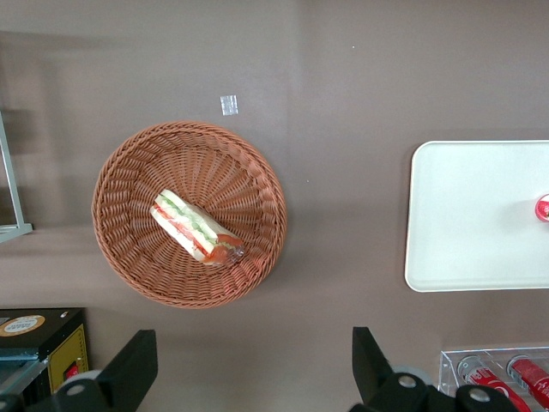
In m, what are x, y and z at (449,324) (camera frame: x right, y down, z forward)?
(0.319, 0.210, 0.614)

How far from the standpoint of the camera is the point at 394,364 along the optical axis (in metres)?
0.625

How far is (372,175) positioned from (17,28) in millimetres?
596

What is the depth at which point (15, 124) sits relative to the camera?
0.528 meters

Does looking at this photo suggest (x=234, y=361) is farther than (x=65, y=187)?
Yes

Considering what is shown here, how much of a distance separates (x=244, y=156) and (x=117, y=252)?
254 millimetres

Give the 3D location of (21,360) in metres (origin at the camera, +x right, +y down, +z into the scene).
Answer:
(-0.354, 0.206, 0.458)

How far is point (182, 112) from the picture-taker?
20.95 inches

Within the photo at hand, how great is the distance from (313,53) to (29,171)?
498 millimetres

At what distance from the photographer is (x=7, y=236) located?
0.515m

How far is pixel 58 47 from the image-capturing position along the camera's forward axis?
510 mm

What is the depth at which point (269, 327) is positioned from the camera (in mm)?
604

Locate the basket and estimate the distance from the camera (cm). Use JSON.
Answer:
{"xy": [129, 267], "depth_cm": 53.3}

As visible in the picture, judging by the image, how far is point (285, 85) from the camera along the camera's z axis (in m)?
0.530

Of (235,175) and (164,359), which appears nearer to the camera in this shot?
(235,175)

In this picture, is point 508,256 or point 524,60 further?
point 508,256

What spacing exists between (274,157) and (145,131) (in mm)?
201

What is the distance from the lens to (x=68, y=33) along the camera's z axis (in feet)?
1.661
